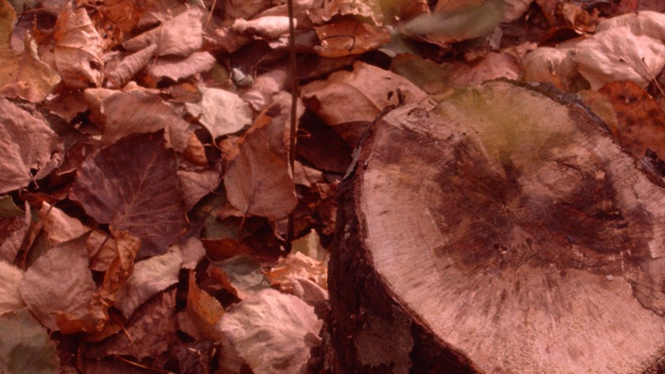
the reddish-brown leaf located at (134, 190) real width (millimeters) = 70
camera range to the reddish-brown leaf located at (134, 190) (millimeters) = 815
